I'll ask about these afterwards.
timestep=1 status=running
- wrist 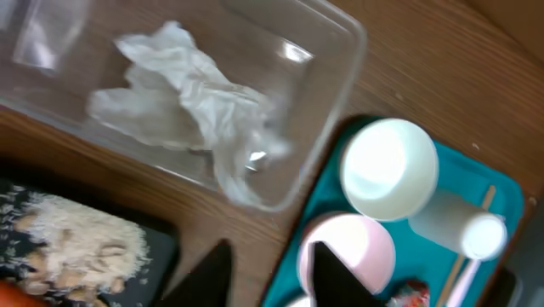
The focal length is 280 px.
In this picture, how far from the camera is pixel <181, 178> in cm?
33.1
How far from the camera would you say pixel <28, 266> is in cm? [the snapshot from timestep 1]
31.2
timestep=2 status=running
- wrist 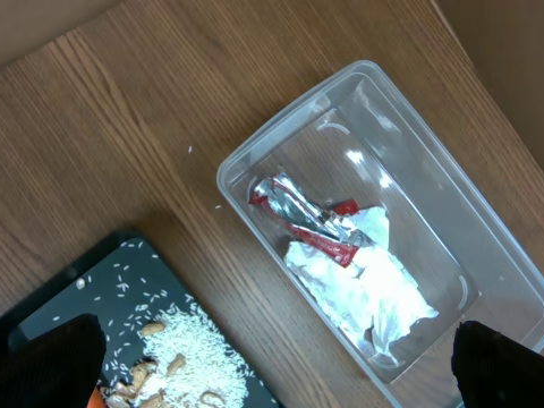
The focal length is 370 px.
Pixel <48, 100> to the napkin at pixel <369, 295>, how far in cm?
40.8
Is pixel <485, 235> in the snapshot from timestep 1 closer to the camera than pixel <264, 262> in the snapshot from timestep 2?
Yes
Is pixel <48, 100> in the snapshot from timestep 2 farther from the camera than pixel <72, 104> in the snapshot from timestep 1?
Yes
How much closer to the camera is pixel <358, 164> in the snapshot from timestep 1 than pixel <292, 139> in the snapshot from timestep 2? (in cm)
7.1
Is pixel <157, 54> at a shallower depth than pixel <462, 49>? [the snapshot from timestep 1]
Yes
